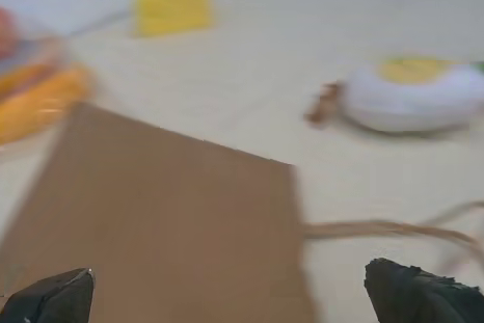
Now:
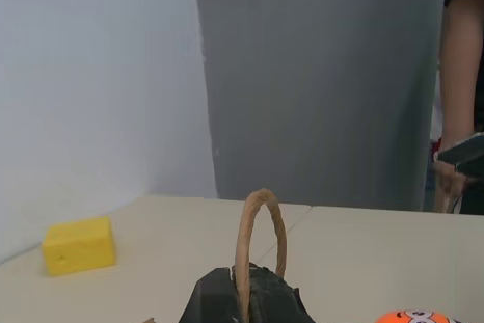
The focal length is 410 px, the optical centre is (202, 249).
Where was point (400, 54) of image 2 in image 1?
out of view
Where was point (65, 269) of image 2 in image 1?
[157, 30]
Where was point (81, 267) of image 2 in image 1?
[173, 28]
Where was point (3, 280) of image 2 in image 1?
[93, 44]
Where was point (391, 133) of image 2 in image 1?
out of view
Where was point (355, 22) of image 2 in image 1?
out of view
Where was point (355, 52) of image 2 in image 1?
out of view
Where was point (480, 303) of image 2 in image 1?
out of view
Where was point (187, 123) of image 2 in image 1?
out of view
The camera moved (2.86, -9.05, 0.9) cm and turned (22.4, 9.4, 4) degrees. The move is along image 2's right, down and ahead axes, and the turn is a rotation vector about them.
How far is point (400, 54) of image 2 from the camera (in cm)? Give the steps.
In image 1: out of view, so can't triangulate
Depth ≈ 85.7 cm
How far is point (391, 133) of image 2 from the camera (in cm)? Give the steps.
In image 1: out of view, so can't triangulate
Depth ≈ 90.4 cm
